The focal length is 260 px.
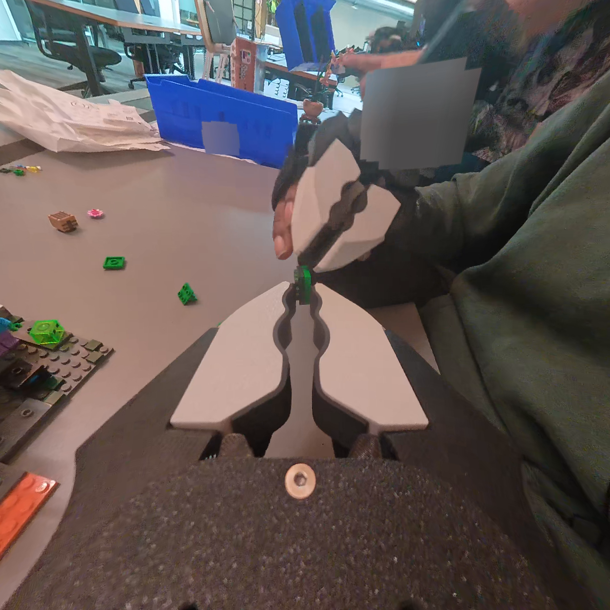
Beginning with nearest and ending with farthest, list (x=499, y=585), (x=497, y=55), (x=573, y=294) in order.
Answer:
(x=499, y=585)
(x=497, y=55)
(x=573, y=294)

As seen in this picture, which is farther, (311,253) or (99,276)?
(99,276)

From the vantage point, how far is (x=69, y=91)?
266.4 centimetres

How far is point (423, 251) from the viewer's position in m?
0.376

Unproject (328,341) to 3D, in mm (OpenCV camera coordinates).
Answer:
(8, 13, 89)

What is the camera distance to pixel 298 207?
14.6 centimetres

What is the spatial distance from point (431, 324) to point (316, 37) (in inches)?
65.59

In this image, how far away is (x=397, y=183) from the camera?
190 millimetres

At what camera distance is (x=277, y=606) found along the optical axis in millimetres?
36

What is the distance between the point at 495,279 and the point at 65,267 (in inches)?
16.24

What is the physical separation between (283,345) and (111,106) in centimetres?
67.0

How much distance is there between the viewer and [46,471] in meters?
0.143

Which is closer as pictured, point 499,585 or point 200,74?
point 499,585

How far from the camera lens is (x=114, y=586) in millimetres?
37

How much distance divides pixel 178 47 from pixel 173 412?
5.019 meters

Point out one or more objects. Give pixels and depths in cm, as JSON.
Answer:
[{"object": "shiny metal screw", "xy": [300, 480], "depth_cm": 5.2}, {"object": "tabletop", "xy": [185, 211], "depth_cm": 35.9}, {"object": "sleeve", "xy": [515, 297], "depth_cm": 22.4}, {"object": "green brick", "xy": [304, 284], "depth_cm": 13.5}]

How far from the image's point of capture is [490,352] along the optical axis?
0.696 feet

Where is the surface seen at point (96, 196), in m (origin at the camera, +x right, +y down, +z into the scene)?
(-0.279, -0.145, 0.342)
